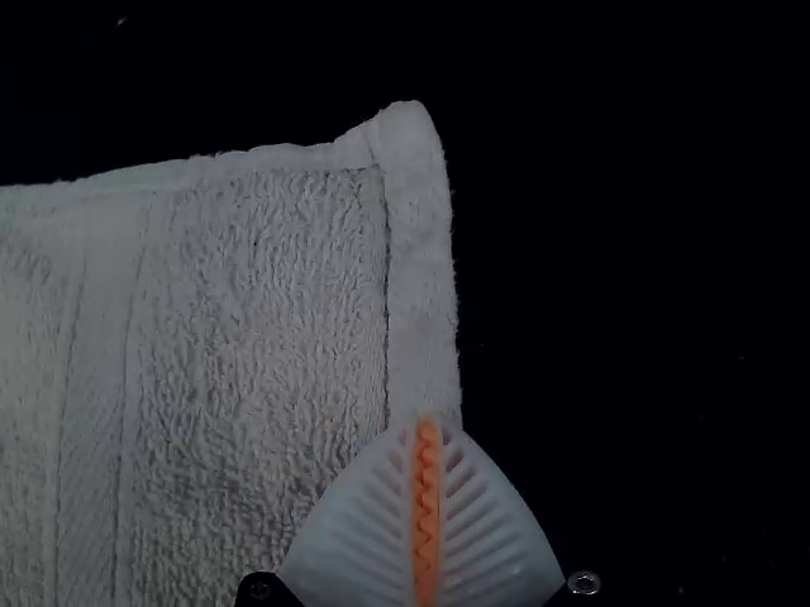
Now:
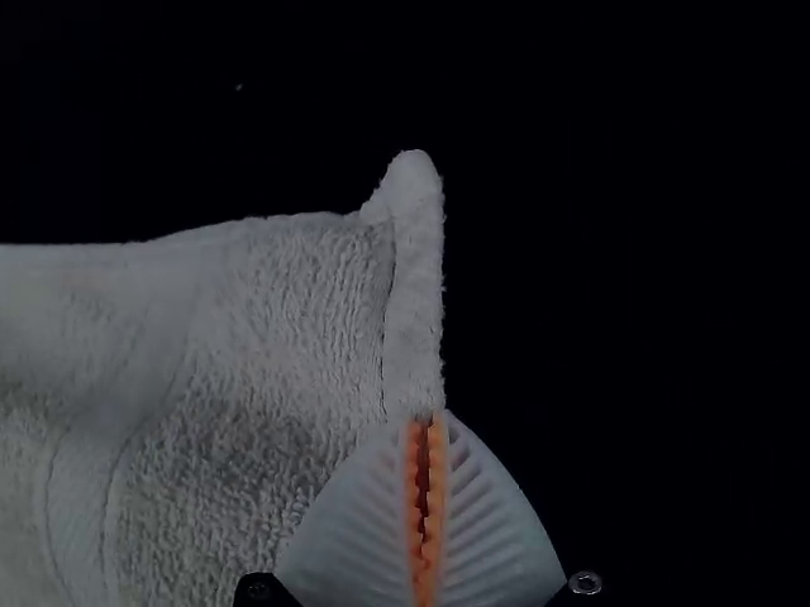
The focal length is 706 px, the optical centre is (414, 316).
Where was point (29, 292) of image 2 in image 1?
out of view
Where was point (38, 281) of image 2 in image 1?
out of view
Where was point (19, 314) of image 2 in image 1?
out of view
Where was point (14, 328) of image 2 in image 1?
out of view
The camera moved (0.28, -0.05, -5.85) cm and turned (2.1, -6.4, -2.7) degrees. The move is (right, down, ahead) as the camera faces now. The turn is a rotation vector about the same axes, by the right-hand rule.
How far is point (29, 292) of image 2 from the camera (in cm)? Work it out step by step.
In image 1: out of view, so can't triangulate
Depth by eye ≈ 16.9 cm
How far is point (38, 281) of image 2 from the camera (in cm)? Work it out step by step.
In image 1: out of view, so can't triangulate
Depth by eye ≈ 17.0 cm
